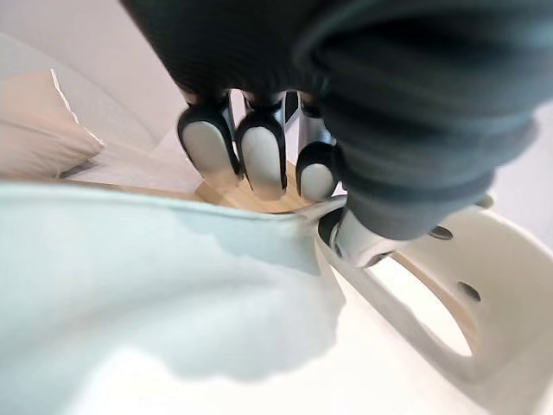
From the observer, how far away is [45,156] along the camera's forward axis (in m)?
0.519

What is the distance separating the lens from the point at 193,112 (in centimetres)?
8.5

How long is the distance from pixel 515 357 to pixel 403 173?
0.459ft

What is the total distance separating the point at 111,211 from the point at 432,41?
0.083 meters

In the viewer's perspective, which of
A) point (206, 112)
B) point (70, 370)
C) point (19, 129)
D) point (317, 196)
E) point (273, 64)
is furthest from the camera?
point (19, 129)

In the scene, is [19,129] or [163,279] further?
[19,129]

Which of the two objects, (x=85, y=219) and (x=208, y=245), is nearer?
(x=85, y=219)

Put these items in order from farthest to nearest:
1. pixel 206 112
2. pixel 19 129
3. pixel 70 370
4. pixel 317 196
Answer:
1. pixel 19 129
2. pixel 317 196
3. pixel 206 112
4. pixel 70 370

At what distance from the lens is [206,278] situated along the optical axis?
7.4cm

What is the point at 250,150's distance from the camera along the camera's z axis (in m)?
0.097

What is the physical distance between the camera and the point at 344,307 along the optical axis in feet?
0.405

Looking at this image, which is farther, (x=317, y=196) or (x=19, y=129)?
(x=19, y=129)

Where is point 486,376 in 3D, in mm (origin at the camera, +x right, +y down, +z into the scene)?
(115, 92, 145)

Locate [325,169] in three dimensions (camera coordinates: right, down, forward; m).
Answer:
(0.016, -0.018, 0.101)

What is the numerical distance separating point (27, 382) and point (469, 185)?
98mm

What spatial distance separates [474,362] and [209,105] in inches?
7.77

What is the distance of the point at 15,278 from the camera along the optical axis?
47 mm

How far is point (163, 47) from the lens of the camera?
6.2 centimetres

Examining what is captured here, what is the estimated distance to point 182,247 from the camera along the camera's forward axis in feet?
0.260

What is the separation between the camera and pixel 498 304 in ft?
0.500

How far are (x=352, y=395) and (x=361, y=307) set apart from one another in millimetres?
48

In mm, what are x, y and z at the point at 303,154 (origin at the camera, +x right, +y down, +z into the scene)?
(8, -24, 104)
